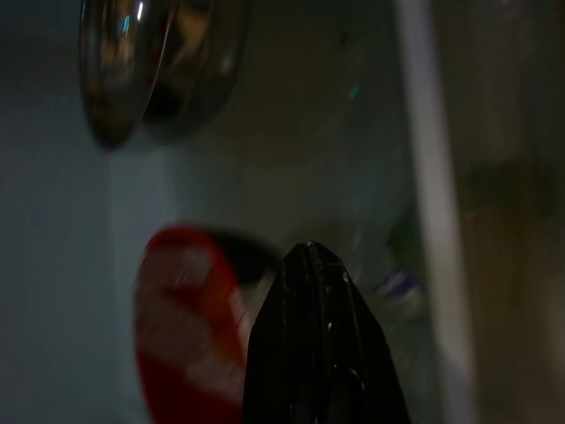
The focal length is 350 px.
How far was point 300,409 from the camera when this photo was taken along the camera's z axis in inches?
2.57

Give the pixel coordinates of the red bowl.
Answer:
(181,327)

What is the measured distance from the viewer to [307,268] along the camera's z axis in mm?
90

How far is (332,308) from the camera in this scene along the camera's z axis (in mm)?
76

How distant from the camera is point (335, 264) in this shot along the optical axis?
90 millimetres

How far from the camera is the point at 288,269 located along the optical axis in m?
0.090

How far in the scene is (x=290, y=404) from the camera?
64 mm

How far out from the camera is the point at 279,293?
8.4 centimetres

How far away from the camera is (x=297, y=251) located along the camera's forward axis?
0.327 ft
